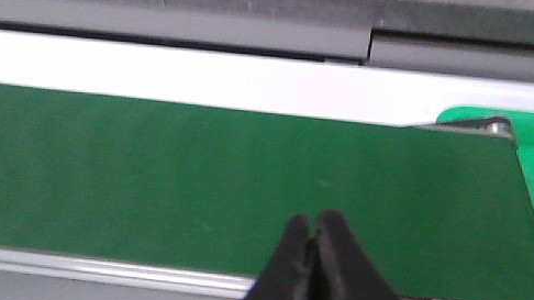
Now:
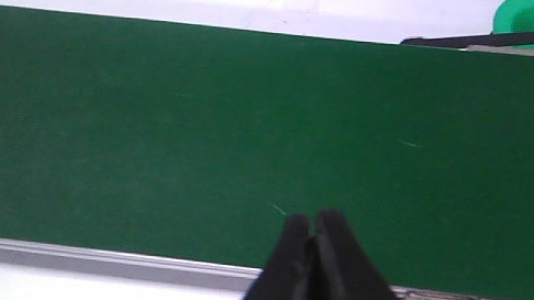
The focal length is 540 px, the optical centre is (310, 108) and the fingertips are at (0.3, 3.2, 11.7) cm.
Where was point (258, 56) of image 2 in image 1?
[236, 125]
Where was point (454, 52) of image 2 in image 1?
[403, 127]
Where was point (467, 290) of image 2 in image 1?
[421, 292]
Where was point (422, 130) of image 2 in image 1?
[379, 179]
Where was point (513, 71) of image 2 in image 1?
[452, 142]
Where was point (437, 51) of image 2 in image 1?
[390, 127]
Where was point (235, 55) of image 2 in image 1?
[216, 123]
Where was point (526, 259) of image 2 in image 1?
[470, 271]
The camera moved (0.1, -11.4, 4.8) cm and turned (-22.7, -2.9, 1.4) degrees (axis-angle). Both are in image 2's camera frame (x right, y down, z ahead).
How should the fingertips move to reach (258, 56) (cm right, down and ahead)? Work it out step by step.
Match in image 1: (236, 125)
Lens distortion: small
Without the rotation = (236, 125) rotated by (22.7, 2.9, -1.4) degrees = (258, -96)
Disparity in y = -96 - 56 = -152 px
Pixels from centre = -96 - 108 = -204 px
Depth = (focal length * move down - pixels from centre * move ahead) / disparity = (540 * (-11.4) - (-204) * 4.8) / (-152) = (-6156 - (-979.2)) / (-152) = -5176.8 / (-152) = 34.1 cm
Right of the camera = (x - centre x) * depth / focal length = (258 - 310) * 34.1 / 540 = -3.3 cm
Down from the camera = (y - centre y) * depth / focal length = (56 - 108) * 34.1 / 540 = -3.3 cm
Offset = (right, down, depth) - fingertips = (-3.3, -3.3, 34.1) - (0.3, 3.2, 11.7) = (-3.6, -6.5, 22.4) cm
Between the fingers? no
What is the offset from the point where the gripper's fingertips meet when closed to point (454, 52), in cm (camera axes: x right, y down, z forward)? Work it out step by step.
Match in image 1: (403, 127)
Lens distortion: small
Without the rotation = (403, 127) rotated by (22.7, 2.9, -1.4) degrees = (437, -100)
Disparity in y = -100 - 52 = -152 px
Pixels from centre = -100 - 108 = -208 px
Depth = (focal length * move down - pixels from centre * move ahead) / disparity = (540 * (-11.4) - (-208) * 4.8) / (-152) = (-6156 - (-998.4)) / (-152) = -5157.6 / (-152) = 33.9 cm
Right of the camera = (x - centre x) * depth / focal length = (454 - 310) * 33.9 / 540 = 9.0 cm
Down from the camera = (y - centre y) * depth / focal length = (52 - 108) * 33.9 / 540 = -3.5 cm
Offset = (right, down, depth) - fingertips = (9.0, -3.5, 33.9) - (0.3, 3.2, 11.7) = (8.7, -6.7, 22.2) cm
Between the fingers? no
